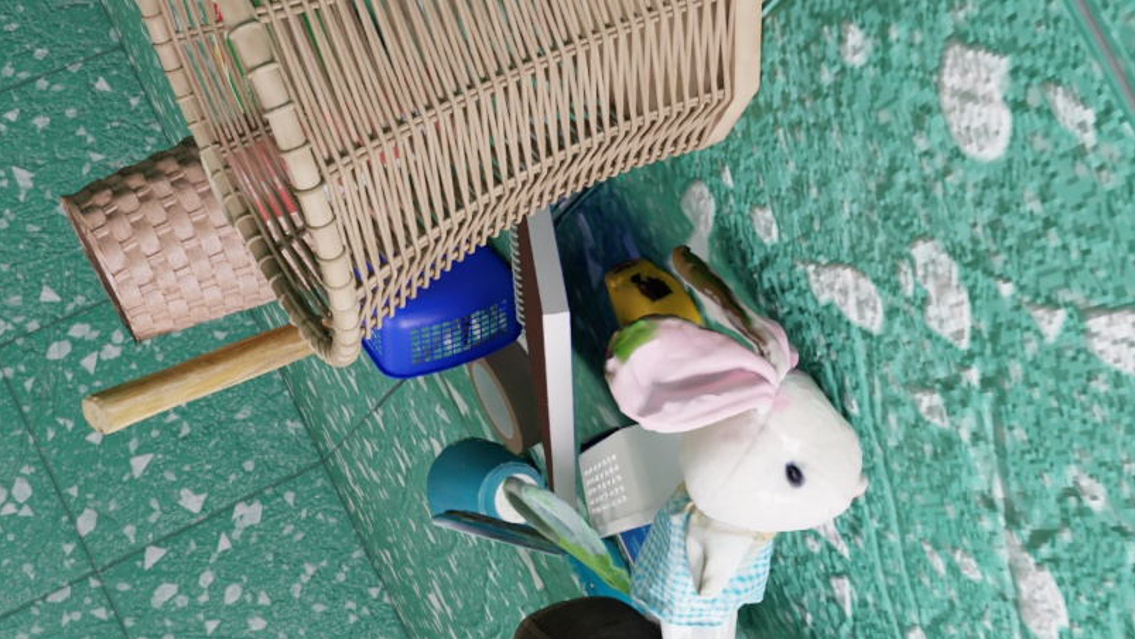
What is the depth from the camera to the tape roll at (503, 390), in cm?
103.0
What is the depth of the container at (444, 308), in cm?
94.4
